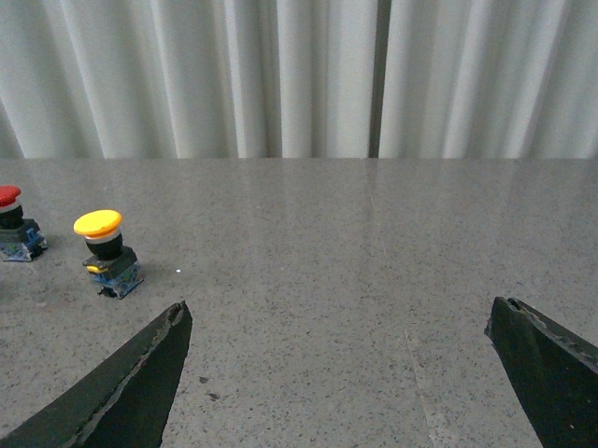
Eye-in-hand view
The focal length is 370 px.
Robot self-check: advance 40 cm in gripper direction; still short of the yellow button at (106, 252)? True or false?
False
How far is the yellow button at (106, 252) displaced sideways from the gripper fingers (cm)?
17.8 to the left
